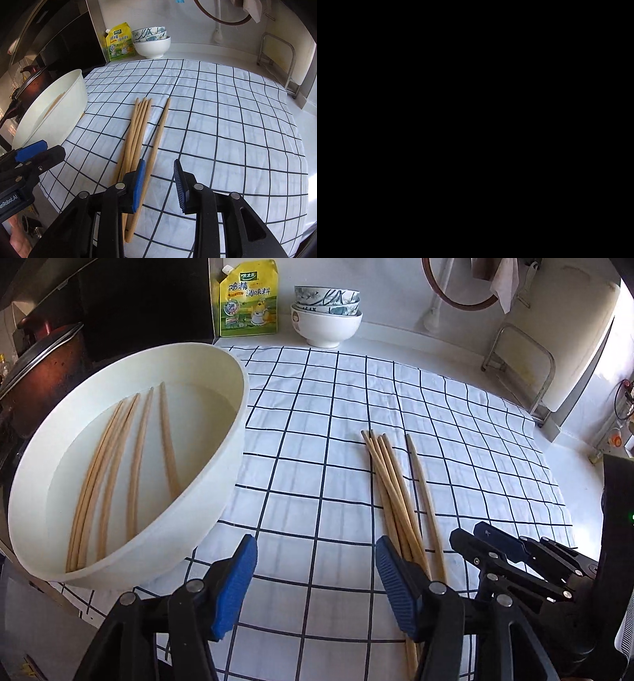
What's the z-distance of the single chopstick located at <159, 134> from the camera?
=> 17.8 cm
Less than 10 cm from the camera: is that where the basin located at <65, 111> is?
=> nope
Would you say pixel <185, 79> lies more than 50 cm from where the camera is?
=> nope
How far does the camera sit from pixel <241, 181>?
=> 12.1 cm
If you stretched a string from the basin located at <65, 111> straight to the single chopstick located at <159, 134>, how long would it be?
=> 18.0 cm
Say the depth of pixel <182, 35>.
=> 35.5 cm
